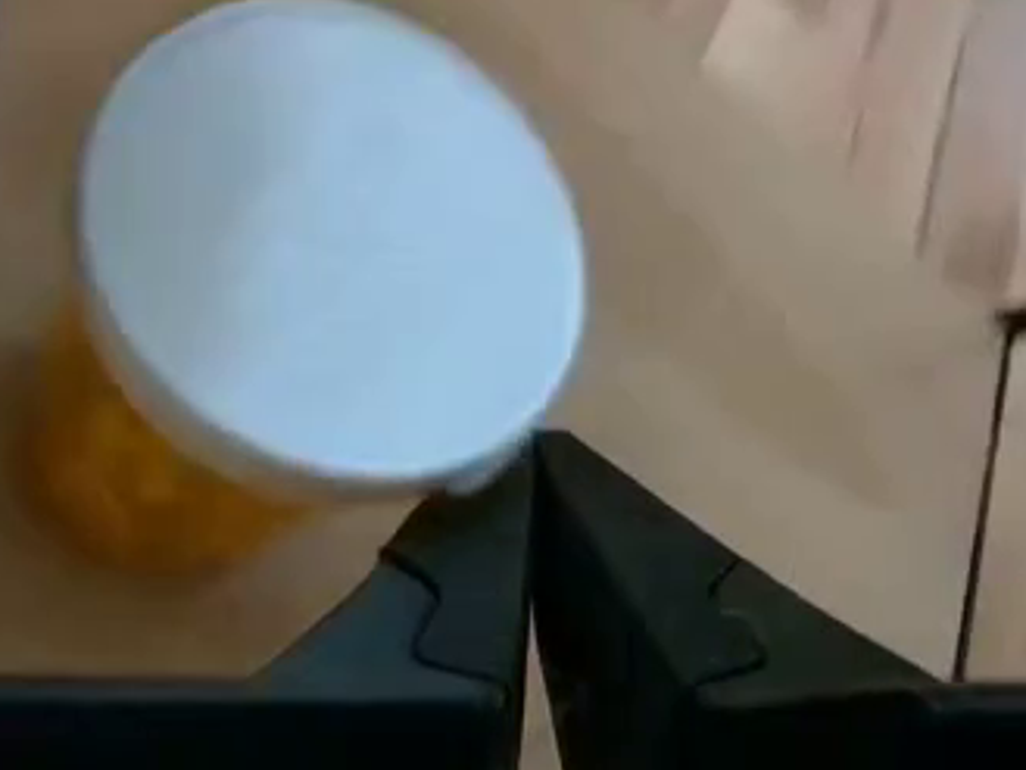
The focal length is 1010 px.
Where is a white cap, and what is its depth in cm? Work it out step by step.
Pixel: (332, 247)
Opposite edges: (82, 244), (581, 244)
Size in the image = 581 - 82 = 499 px
Actual size ≈ 4.3 cm
Distance from the camera = focal length · actual size / size in the image = 1010 · 4.3 / 499 = 8.7 cm
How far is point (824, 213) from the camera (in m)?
0.225
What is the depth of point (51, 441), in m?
0.131
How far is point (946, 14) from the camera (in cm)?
36.8
